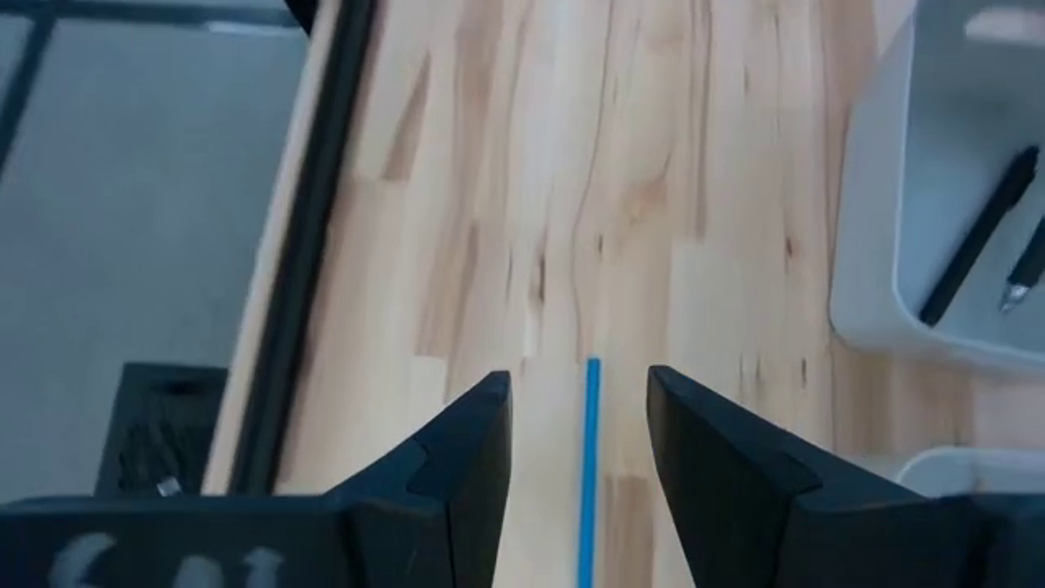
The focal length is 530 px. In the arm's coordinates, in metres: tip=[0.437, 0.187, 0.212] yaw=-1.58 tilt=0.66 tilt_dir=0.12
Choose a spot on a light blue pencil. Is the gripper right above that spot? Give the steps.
Light blue pencil: at (591, 474)
Going straight down, the gripper lands at: (581, 441)
Gap right in the image ≈ 0.005 m
Gap up in the image ≈ -0.018 m
Image right, in the arm's axes = (cos(yaw), sin(yaw)) = (cos(-1.58), sin(-1.58)) = (-0.009, -1.000)
Image up, in the arm's axes = (-sin(yaw), cos(yaw)) = (1.000, -0.009)
Move = gap right × image right + gap up × image up = 0.005 × (-0.009, -1.000) + (-0.018) × (1.000, -0.009) = (-0.018, -0.005) m
Goal = tip + move = (0.437, 0.187) + (-0.018, -0.005) = (0.419, 0.182) m
Distance to move = √((-0.018)² + (-0.005)²) = 0.019 m
Lined up (within 0.02 m)? 0.019 < 0.02, so yes
